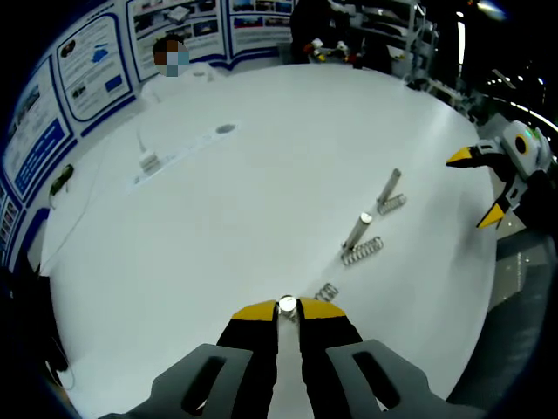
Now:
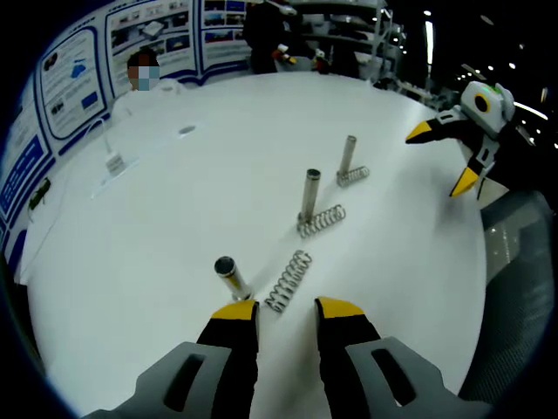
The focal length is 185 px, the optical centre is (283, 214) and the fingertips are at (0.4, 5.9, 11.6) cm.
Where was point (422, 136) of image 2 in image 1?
[461, 162]
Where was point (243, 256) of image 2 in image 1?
[283, 274]
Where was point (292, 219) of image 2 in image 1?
[336, 246]
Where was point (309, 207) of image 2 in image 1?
[354, 241]
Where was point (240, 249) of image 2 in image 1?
[279, 267]
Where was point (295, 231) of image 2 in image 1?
[338, 259]
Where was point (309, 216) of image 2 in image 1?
[352, 245]
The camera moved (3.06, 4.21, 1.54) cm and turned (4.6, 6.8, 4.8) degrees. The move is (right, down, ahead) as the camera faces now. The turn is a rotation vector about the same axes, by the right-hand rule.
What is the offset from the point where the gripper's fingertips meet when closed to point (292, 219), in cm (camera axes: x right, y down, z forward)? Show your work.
In image 1: (336, 246)
Lens distortion: small
With the camera's turn undone = (336, 246) rotated by (-4.6, -6.8, -4.8) degrees = (317, 257)
Shift in y = 257 − 219 = 38 px
Pixels from centre = 257 − 214 = 43 px
Depth = (focal length × move down − pixels from centre × move ahead) / shift = (185 × 4.21 − 43 × 1.54) / 38 = (778.85 − 66.22) / 38 = 712.63 / 38 = 18.8 cm
Right of the camera = (x − centre x) × depth / focal length = (292 − 283) × 18.8 / 185 = 0.9 cm
Down from the camera = (y − centre y) × depth / focal length = (219 − 214) × 18.8 / 185 = 0.5 cm
From the fingertips = (right, down, depth) − fingertips = (0.9, 0.5, 18.8) − (0.4, 5.9, 11.6) = (0.5, -5.4, 7.2) cm
Between the fingers? no
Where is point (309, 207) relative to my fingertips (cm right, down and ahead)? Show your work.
In image 1: (354, 241)
Lens distortion: small
With the camera's turn undone = (354, 241) rotated by (-4.6, -6.8, -4.8) degrees = (333, 250)
Shift in y = 250 − 207 = 43 px
Pixels from centre = 250 − 214 = 36 px
Depth = (focal length × move down − pixels from centre × move ahead) / shift = (185 × 4.21 − 36 × 1.54) / 43 = (778.85 − 55.44) / 43 = 723.41 / 43 = 16.8 cm
Right of the camera = (x − centre x) × depth / focal length = (309 − 283) × 16.8 / 185 = 2.4 cm
Down from the camera = (y − centre y) × depth / focal length = (207 − 214) × 16.8 / 185 = -0.6 cm
From the fingertips = (right, down, depth) − fingertips = (2.4, -0.6, 16.8) − (0.4, 5.9, 11.6) = (2.0, -6.5, 5.2) cm
Between the fingers? no
